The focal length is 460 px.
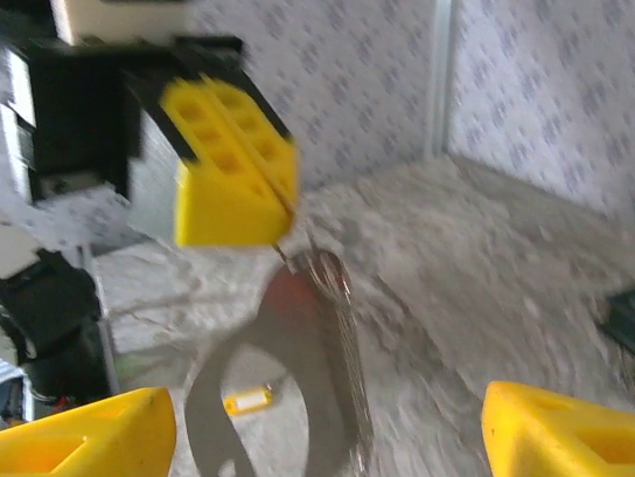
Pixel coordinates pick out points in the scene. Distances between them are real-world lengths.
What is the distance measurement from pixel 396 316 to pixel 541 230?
29.7 centimetres

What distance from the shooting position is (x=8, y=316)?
1.268ft

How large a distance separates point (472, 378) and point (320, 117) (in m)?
0.56

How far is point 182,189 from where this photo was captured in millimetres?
147

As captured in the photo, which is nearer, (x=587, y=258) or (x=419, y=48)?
(x=587, y=258)

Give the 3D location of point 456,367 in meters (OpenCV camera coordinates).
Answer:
(0.144, 0.133, 0.469)

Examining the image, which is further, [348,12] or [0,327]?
[348,12]

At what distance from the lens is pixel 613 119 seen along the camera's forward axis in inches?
26.44

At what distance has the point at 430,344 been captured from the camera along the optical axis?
49.9 centimetres

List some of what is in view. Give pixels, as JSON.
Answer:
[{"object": "thin silvery oval keyring", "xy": [334, 363]}]

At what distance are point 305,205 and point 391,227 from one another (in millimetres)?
167

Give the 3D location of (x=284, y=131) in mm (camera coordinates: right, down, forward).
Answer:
(-13, -41, 176)

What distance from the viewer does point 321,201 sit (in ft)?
2.66

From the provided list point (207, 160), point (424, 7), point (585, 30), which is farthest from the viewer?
point (424, 7)

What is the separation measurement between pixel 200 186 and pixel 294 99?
706mm

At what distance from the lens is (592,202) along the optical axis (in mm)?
739

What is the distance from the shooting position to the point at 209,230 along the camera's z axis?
15.5 centimetres

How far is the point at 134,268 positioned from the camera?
2.193 feet
